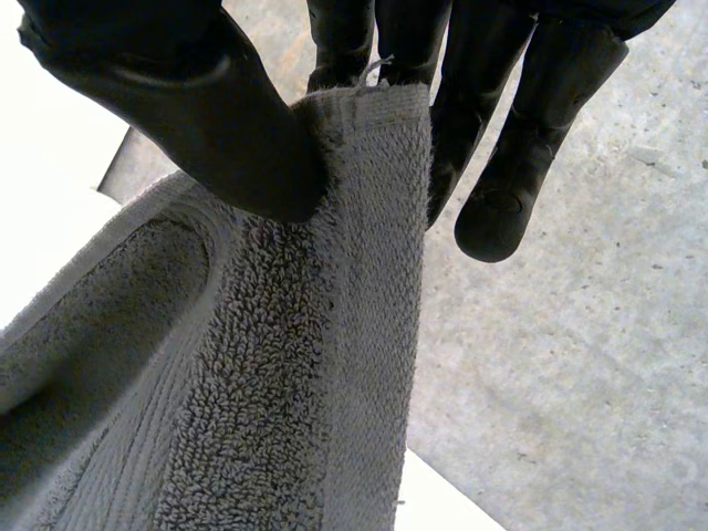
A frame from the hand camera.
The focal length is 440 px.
What's the camera's distance to pixel x=79, y=102, in centimetres? Number only.
83.0
Of pixel x=60, y=180 and pixel x=485, y=505, which has the smaller depth?
pixel x=485, y=505
Between pixel x=647, y=499 and pixel x=101, y=216, what's the distance, in centimetres? Number only.
100.7
How much farther from the viewer is pixel x=101, y=216 than pixel x=622, y=254, in centimetres? Number only.
20.7
Kindly provide the distance between pixel x=538, y=224 and pixel x=60, y=180. (Unit: centimetres) Number only.
90.1
How far from the camera would you say pixel x=538, y=224 is, in centimetres? Number only.
66.1
